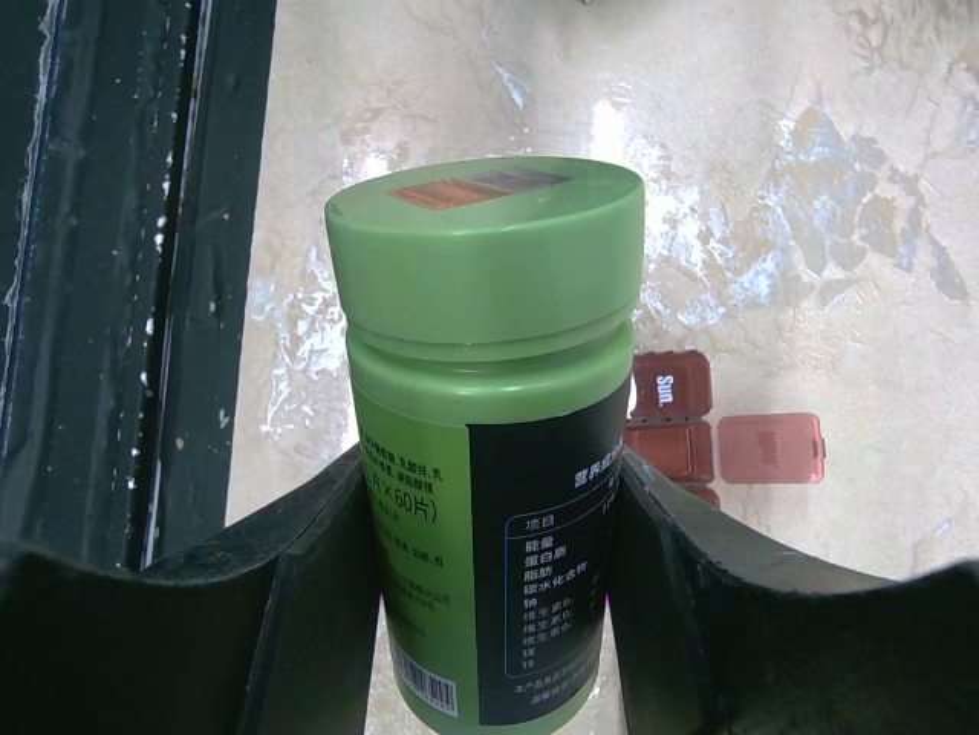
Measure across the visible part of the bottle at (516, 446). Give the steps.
Real size: about 4.4 cm
Edges: (361, 446), (621, 446)
Size in the image = 621 - 361 = 260 px
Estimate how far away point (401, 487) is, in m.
0.097
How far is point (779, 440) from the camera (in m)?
0.241
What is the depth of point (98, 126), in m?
0.282
